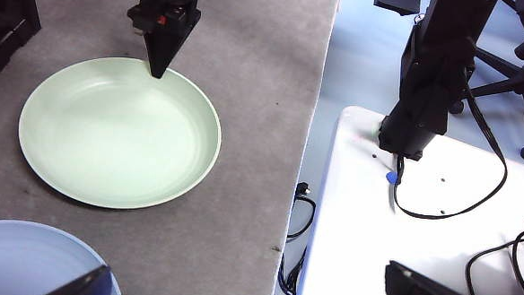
If the goal is to get the blue plate at 10,274 nearer the photo's vertical midline, should I tap its left or right side? left
To get the black stand at 422,86 out of the picture by the longest sideways route, do I slide it left or right? left
